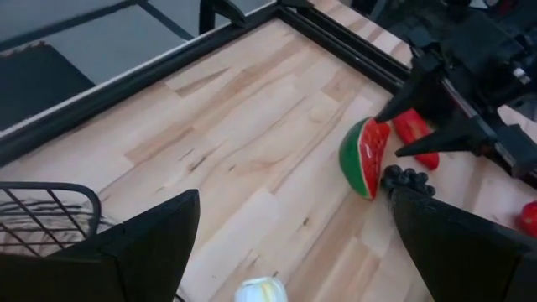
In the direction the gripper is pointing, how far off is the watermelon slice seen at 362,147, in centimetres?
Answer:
Something like 26.7 centimetres.
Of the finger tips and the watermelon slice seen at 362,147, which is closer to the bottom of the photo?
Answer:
The finger tips are closer to the bottom edge than the watermelon slice seen at 362,147.
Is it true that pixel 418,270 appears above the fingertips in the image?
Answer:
No.
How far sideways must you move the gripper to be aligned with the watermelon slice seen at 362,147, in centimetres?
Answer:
11.8 centimetres right to line up with the watermelon slice seen at 362,147.
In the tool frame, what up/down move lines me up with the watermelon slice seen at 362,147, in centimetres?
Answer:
The TCP, moving up or down in the tool frame to center on the watermelon slice seen at 362,147, needs to go 6.7 centimetres down.
